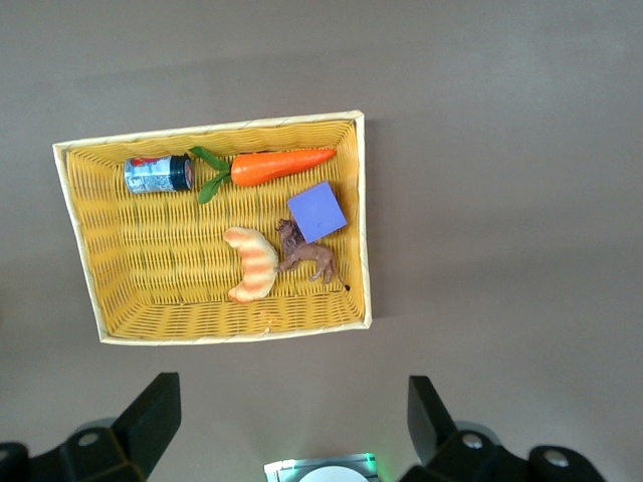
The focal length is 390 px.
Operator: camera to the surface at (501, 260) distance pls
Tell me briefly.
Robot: Estimated at 0.587 meters.
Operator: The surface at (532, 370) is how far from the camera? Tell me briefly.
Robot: About 0.630 meters.
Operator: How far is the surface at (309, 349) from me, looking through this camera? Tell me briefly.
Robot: Depth: 0.620 meters.
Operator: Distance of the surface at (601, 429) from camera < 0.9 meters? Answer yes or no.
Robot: yes
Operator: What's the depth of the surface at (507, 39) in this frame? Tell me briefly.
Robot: Its depth is about 0.516 meters.
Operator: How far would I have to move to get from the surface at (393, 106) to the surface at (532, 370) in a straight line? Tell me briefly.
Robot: Around 0.475 meters, point to point.
